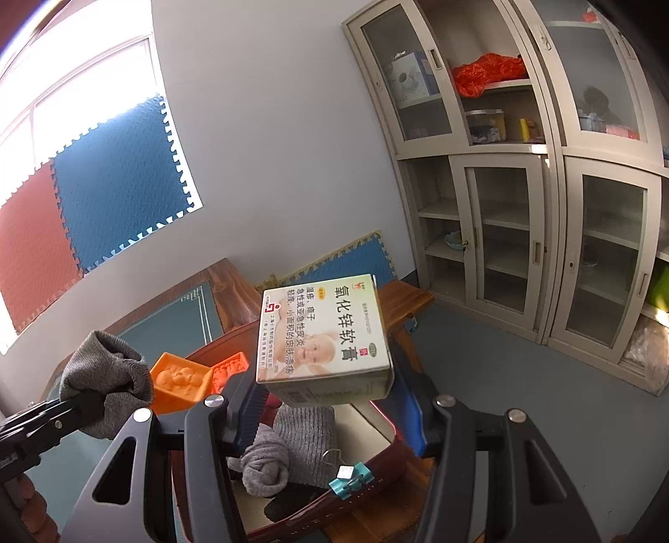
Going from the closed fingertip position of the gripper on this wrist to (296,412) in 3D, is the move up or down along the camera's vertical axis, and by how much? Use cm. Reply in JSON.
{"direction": "down", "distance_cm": 6.3}

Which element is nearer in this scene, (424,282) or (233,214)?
(233,214)

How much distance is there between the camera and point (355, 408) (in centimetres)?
22.8

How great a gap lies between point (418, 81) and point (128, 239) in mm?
1431

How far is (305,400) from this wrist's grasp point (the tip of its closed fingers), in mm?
33

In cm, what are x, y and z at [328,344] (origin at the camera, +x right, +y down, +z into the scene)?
(0.0, 2.1, 9.1)

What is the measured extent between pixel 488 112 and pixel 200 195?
1.233 metres

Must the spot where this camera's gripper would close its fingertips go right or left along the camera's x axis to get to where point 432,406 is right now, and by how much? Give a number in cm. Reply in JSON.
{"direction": "right", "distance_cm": 3.3}

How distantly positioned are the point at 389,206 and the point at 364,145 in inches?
13.66

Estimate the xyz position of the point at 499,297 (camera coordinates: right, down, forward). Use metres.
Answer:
(0.899, 0.064, 1.142)

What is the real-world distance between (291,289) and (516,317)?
4.276 ft

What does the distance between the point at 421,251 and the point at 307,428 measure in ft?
4.687

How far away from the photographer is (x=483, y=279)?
1.132 meters

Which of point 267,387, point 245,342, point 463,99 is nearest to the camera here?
point 267,387

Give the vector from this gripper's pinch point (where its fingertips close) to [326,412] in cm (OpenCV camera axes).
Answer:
(-0.3, 6.4, 5.5)

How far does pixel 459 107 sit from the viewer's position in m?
0.756

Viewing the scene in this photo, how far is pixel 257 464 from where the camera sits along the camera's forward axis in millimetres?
124

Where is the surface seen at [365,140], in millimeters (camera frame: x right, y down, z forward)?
(178, -706, 1107)

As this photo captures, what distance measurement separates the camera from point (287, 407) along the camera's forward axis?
7.42 inches

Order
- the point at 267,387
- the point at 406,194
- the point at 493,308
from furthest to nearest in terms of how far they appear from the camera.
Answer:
the point at 406,194 → the point at 493,308 → the point at 267,387

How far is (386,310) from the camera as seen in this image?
856 millimetres

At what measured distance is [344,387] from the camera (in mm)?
91

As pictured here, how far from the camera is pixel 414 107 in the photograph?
3.168 feet

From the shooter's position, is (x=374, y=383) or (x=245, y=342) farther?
(x=245, y=342)

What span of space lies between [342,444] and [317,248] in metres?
0.995

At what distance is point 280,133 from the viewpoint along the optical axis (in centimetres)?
90.8

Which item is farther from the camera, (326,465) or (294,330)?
(326,465)
